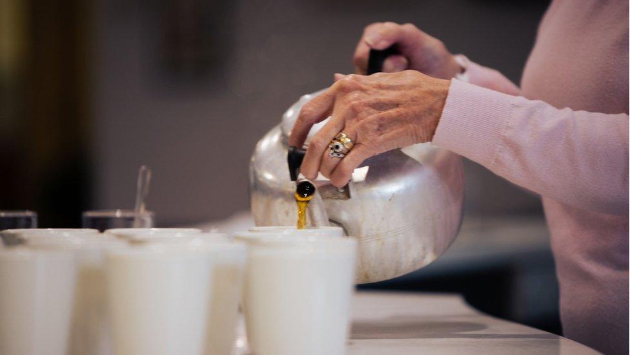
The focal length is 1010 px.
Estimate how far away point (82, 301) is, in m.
0.854
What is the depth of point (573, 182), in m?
1.089
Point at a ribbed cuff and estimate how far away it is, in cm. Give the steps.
Location: (473, 121)
Endpoints: (465, 156), (481, 87)
Size in pixels = sqrt((481 - 465)^2 + (156 - 87)^2) = 71 px
Real size ≈ 7.7 cm
Distance from the camera = focal length * real size / size in pixels = 1010 * 7.7 / 71 = 109.5 cm
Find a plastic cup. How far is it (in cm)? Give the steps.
Location: (153, 233)
Endpoints: (104, 233), (201, 232)
Size in pixels = sqrt((201 - 104)^2 + (233 - 232)^2) = 97 px
Real size ≈ 8.7 cm
Distance from the camera = focal length * real size / size in pixels = 1010 * 8.7 / 97 = 90.6 cm
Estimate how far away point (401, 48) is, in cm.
133.1
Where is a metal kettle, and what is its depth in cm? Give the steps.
Location: (369, 202)
Endpoints: (251, 167), (460, 222)
Size in pixels = sqrt((460 - 251)^2 + (222 - 167)^2) = 216 px
Real size ≈ 23.6 cm
Distance from the camera = focal length * real size / size in pixels = 1010 * 23.6 / 216 = 110.4 cm
